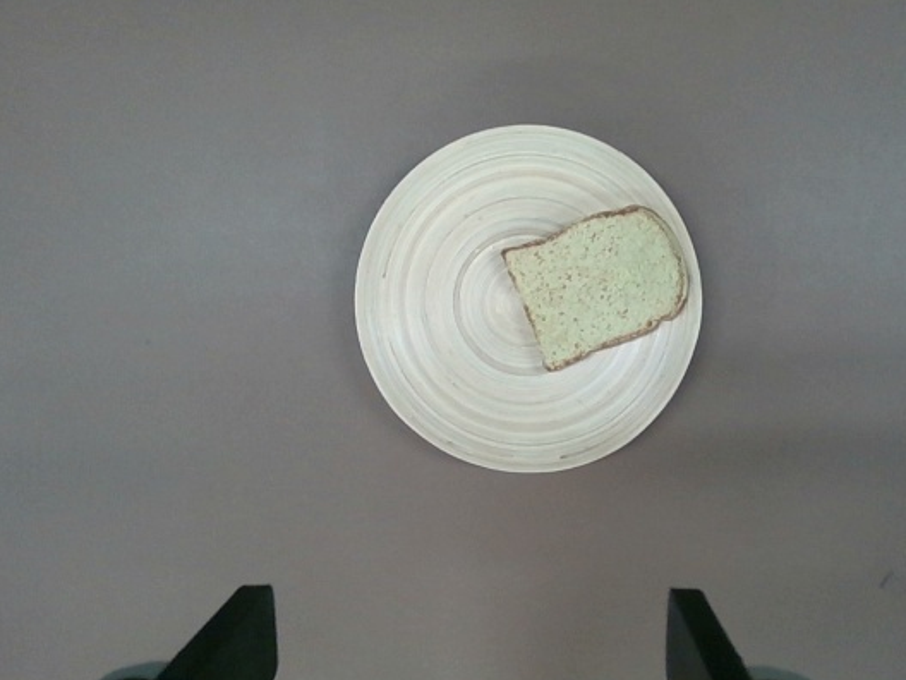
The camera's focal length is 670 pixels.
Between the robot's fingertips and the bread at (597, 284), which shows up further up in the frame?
the bread at (597, 284)
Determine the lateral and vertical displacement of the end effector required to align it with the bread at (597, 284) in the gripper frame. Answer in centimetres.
right by 8.2 and up by 10.5
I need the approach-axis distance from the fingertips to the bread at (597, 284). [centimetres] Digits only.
42.1
